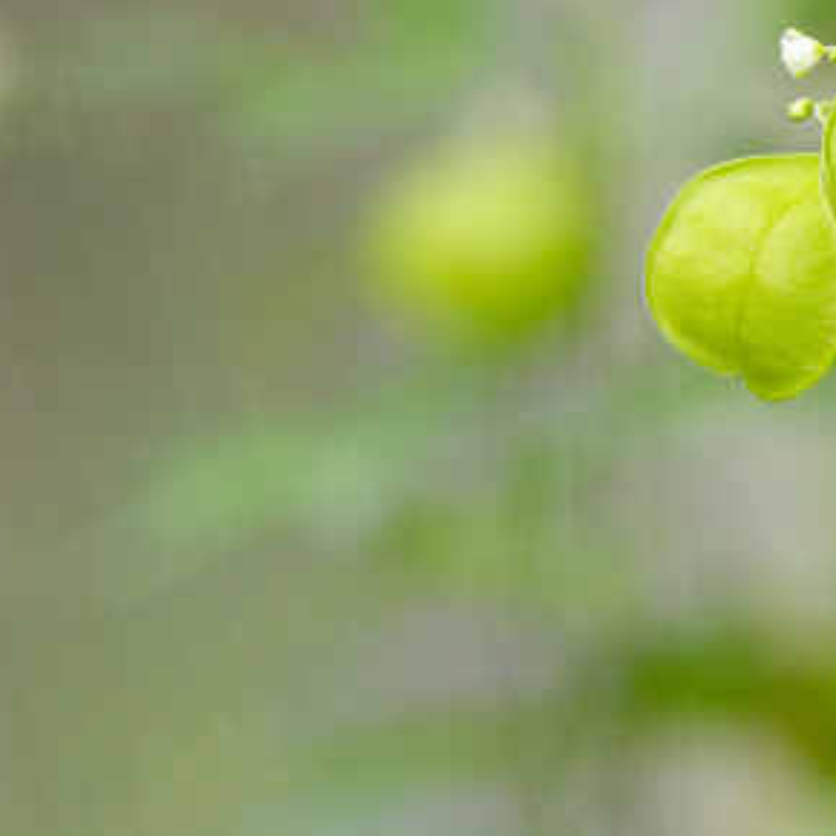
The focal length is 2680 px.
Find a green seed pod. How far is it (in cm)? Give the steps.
Pixel: (756, 275)
Endpoints: (716, 168), (799, 390)
Apparent size = √((799 - 716)² + (390 - 168)²) = 237 px
Real size ≈ 3.0 cm
Distance from the camera = focal length · real size / apparent size = 2680 · 3.0 / 237 = 33.9 cm
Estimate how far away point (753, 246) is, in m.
0.339
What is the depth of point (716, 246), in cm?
34.1
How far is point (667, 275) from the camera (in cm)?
34.6
